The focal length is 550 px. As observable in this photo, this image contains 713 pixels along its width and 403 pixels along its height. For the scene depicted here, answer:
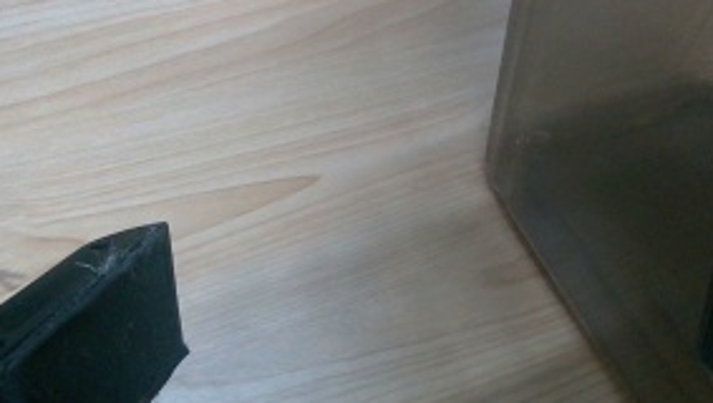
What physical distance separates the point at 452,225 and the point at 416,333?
0.039 metres

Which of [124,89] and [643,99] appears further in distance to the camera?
[124,89]

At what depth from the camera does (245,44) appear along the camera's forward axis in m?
0.221

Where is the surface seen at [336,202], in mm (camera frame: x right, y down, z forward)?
(-6, 1, 177)

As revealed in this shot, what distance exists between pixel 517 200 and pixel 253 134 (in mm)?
92

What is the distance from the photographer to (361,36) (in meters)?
0.227

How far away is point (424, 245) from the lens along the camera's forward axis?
6.61 inches

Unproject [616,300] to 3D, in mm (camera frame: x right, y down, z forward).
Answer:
(69, 26, 141)

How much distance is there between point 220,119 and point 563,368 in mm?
138

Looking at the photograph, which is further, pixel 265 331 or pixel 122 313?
pixel 265 331

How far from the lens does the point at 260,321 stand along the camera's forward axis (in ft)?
0.500

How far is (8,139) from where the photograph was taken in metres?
0.189

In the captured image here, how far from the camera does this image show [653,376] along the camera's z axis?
0.135 m

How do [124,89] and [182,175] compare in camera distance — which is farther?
[124,89]

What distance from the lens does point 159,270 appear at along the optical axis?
0.277ft

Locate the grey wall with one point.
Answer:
(661,180)

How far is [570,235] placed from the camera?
0.151m

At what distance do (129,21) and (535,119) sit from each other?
0.168 m
